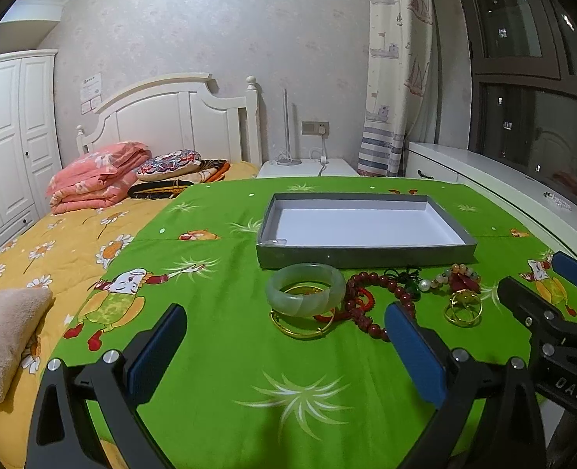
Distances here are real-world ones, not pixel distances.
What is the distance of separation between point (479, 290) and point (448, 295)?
38 mm

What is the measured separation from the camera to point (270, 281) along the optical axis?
227mm

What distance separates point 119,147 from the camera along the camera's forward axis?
114.2 centimetres

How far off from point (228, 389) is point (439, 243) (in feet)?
1.079

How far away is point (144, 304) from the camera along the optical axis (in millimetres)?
230

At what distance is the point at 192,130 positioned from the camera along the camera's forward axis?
1.369 meters

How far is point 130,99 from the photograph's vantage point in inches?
47.58

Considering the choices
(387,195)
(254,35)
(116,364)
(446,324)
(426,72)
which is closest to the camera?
(116,364)

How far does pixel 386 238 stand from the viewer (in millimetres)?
326

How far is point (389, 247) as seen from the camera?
0.837 feet

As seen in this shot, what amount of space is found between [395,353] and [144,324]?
24.4 cm

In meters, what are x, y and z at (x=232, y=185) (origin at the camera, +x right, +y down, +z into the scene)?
(-0.137, -0.120, 0.569)

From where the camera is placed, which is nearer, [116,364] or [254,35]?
[116,364]

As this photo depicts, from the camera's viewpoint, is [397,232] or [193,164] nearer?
[397,232]

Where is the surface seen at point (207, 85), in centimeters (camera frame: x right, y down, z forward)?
(-51.1, -95.5, 125.6)

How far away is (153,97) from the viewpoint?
1.228m

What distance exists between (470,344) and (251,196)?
1.489ft
